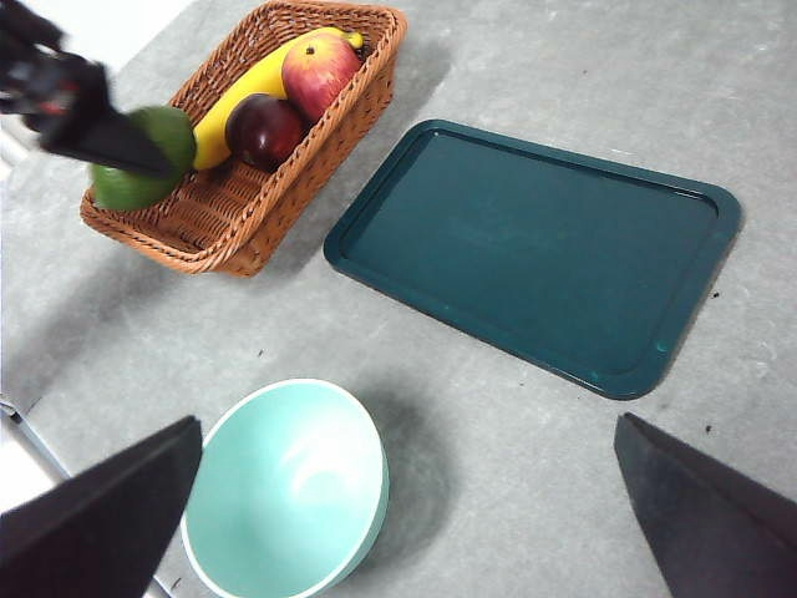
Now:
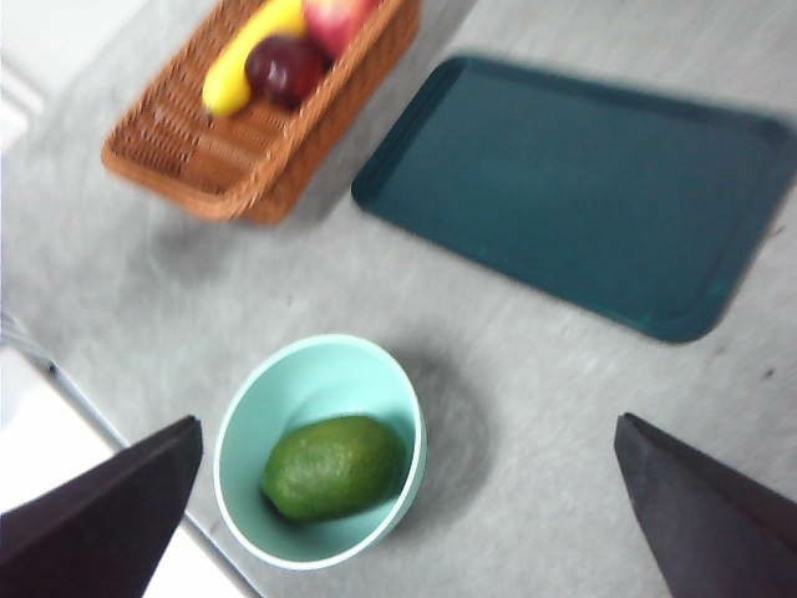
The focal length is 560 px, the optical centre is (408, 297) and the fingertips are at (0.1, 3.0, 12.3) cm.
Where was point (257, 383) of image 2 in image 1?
[226, 425]
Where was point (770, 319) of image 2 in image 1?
[708, 377]
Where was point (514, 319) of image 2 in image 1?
[475, 374]
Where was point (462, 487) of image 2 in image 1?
[422, 541]
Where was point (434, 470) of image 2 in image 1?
[395, 523]
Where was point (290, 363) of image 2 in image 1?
[260, 405]
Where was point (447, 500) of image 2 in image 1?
[407, 554]
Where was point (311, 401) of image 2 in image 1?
[279, 447]
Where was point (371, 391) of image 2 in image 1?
[337, 438]
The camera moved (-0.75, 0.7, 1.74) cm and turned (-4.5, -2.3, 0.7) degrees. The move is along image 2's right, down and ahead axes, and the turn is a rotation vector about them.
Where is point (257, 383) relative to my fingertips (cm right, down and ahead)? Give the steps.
Same point in image 1: (226, 425)
Lens distortion: small
Corrected for the turn = (226, 425) rotated by (4.5, 2.3, -0.7) degrees = (254, 380)
Parallax in x = 254 - 257 = -3 px, too small to triangulate
Depth by eye: about 32.4 cm
Right of the camera = (x - centre x) * depth / focal length = (257 - 408) * 32.4 / 560 = -8.7 cm
Down from the camera = (y - centre y) * depth / focal length = (383 - 297) * 32.4 / 560 = 5.0 cm
From the fingertips = (right, down, depth) - fingertips = (-8.7, 5.0, 32.4) - (0.1, 3.0, 12.3) = (-8.8, 2.0, 20.1) cm
Between the fingers? no
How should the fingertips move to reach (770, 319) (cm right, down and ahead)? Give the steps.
Same point in image 1: (708, 377)
Lens distortion: small
Corrected for the turn = (708, 377) rotated by (4.5, 2.3, -0.7) degrees = (736, 330)
Parallax in x = 736 - 770 = -34 px
Pixels from centre = 736 - 408 = 328 px
Depth = (focal length * move right - pixels from centre * move ahead) / parallax = (560 * (-0.75) - 328 * 1.74) / (-34) = (-420 - 570.72) / (-34) = -990.72 / (-34) = 29.1 cm
Right of the camera: about 18.6 cm
Down from the camera: about 1.1 cm
From the fingertips = (right, down, depth) - fingertips = (18.6, 1.1, 29.1) - (0.1, 3.0, 12.3) = (18.5, -1.9, 16.8) cm
Between the fingers? no
